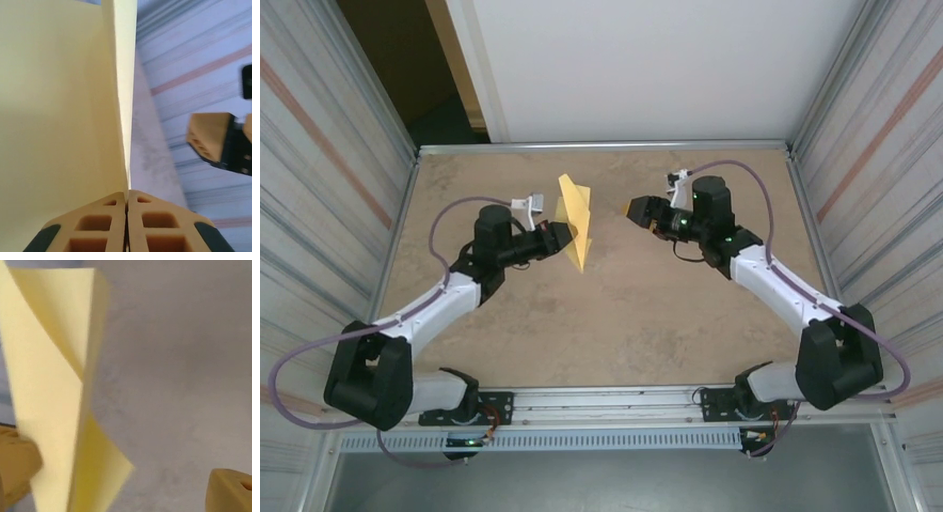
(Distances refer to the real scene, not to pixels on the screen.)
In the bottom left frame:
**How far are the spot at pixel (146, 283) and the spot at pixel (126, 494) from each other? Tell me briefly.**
Just about 0.296 m.

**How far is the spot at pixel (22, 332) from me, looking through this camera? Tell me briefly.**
I'd say 0.195 m.

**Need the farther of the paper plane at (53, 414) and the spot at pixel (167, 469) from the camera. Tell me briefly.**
The spot at pixel (167, 469).

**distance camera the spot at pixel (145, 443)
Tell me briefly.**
0.446 m, roughly.

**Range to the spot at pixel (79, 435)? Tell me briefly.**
Estimated at 0.191 m.

